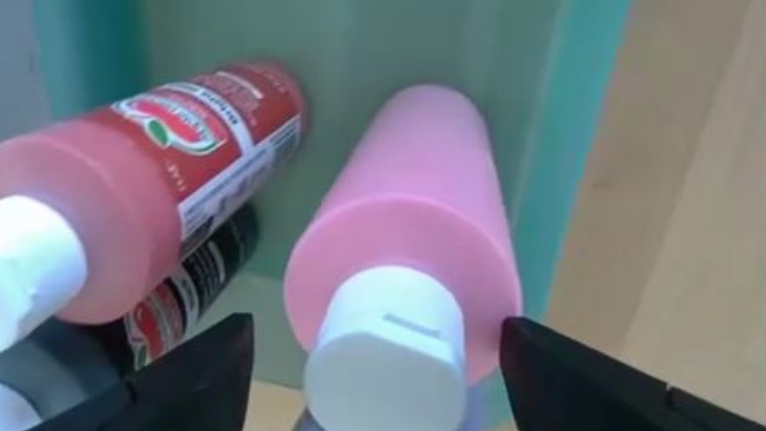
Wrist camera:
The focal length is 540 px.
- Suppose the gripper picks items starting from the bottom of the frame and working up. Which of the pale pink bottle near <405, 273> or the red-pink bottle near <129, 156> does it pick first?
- The pale pink bottle
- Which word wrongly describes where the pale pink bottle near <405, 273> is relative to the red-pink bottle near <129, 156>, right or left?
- Left
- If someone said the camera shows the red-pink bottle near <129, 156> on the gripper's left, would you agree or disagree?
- Agree
